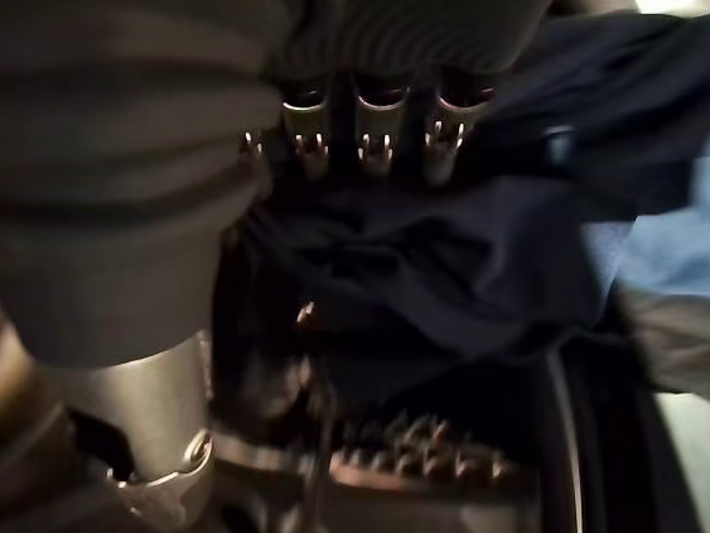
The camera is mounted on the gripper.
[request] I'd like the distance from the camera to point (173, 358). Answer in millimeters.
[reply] 70
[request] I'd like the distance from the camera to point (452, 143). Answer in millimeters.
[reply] 125
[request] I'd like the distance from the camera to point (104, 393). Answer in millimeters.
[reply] 68
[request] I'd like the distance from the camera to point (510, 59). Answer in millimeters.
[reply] 82
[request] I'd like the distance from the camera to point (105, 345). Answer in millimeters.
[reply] 63
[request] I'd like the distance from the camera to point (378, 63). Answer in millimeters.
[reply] 77
